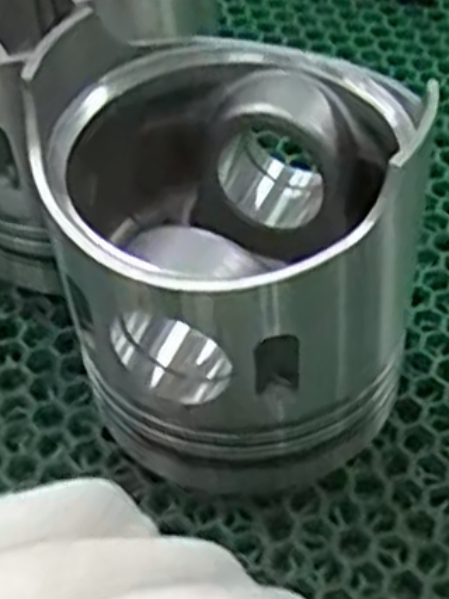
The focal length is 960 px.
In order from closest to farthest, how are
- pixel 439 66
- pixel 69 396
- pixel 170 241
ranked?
pixel 170 241 → pixel 69 396 → pixel 439 66

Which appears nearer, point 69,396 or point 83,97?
point 83,97

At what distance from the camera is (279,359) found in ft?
0.831

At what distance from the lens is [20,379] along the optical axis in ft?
1.087

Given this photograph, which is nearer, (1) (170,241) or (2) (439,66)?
(1) (170,241)

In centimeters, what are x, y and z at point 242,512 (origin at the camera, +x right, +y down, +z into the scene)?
(0.5, 6.5, 29.2)

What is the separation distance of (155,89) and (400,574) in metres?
0.160

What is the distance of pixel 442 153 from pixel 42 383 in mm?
190

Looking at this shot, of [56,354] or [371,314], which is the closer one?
[371,314]

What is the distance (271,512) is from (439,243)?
13.3cm

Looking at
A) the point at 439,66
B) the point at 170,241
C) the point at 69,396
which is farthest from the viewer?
the point at 439,66

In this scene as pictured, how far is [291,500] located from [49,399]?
89 mm

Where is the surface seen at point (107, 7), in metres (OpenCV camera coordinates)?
(-0.034, -0.084, 0.295)

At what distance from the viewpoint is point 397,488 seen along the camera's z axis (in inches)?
11.50

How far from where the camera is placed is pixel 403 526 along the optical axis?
0.283m

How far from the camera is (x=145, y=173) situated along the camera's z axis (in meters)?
0.312

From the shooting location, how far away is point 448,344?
1.087ft

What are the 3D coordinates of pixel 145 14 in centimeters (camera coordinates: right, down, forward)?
(-2.3, -8.5, 30.4)

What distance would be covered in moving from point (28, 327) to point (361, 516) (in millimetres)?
137

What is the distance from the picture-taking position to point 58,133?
0.897 feet

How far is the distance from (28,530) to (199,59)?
0.179 metres

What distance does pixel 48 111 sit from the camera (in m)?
0.264

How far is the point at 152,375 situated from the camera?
25.9cm
